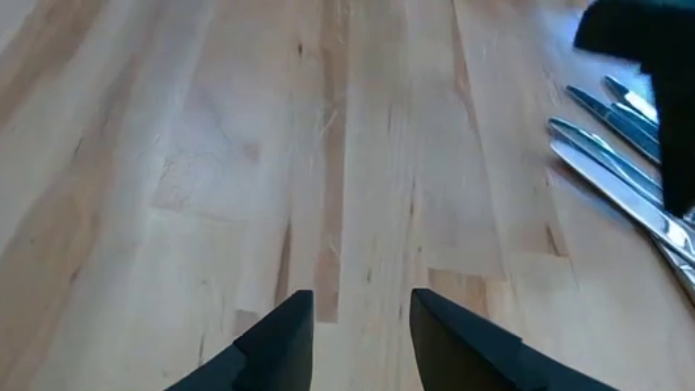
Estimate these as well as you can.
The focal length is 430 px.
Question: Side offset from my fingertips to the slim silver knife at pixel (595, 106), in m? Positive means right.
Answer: +0.192

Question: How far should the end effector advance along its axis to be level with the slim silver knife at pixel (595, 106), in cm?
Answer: 23.6

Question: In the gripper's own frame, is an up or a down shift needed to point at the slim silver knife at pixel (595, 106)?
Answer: up

